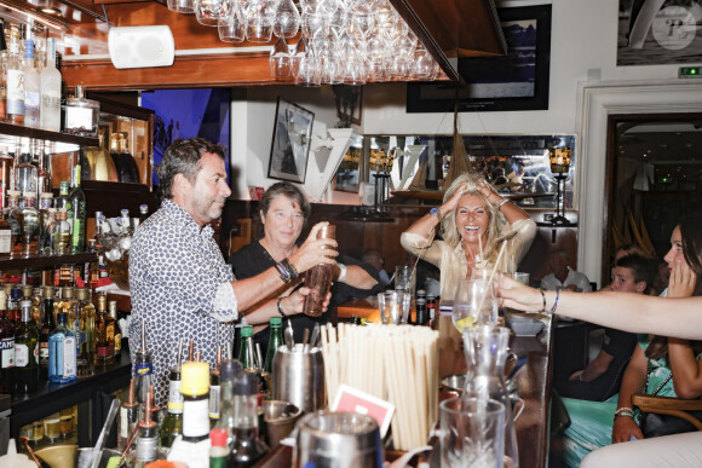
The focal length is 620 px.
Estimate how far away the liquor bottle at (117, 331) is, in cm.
286.1
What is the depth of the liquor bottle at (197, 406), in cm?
104.0
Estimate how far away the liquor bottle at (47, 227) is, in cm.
267.6
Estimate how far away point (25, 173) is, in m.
2.73
